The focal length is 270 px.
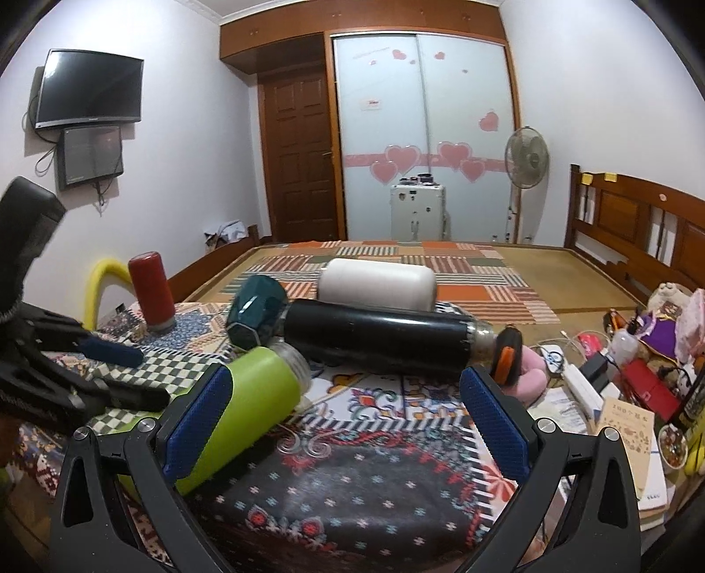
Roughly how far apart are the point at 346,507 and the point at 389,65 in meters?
2.418

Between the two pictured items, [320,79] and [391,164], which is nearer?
[391,164]

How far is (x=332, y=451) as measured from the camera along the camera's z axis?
0.182 metres

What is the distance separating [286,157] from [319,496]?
2.919m

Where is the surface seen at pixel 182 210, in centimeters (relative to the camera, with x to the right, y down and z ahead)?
(-112.4, -56.6, 158.6)

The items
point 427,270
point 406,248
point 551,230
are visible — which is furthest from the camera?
point 551,230

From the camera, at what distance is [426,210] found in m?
1.681

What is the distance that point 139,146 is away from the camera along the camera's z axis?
3.542ft

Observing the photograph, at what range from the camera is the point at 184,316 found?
0.415 metres

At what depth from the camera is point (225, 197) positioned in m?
2.131

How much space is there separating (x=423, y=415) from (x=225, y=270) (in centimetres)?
111.9

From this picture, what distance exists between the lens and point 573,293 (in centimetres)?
73.6

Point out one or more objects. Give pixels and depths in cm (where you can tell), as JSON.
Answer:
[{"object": "red cup", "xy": [152, 291], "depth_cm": 33.3}, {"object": "lime green cup", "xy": [247, 397], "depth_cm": 17.6}, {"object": "white flask", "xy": [377, 287], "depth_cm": 29.3}, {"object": "dark teal cup", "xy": [256, 313], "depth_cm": 30.0}, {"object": "black flask", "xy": [379, 335], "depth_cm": 24.0}, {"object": "wooden headboard", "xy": [639, 234]}]

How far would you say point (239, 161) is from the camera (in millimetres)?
2303

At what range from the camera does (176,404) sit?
0.075 meters

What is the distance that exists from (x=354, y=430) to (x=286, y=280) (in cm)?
84.7

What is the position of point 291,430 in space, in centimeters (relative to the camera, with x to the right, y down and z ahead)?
(-4.4, 11.3, 20.1)

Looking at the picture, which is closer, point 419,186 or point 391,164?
point 419,186
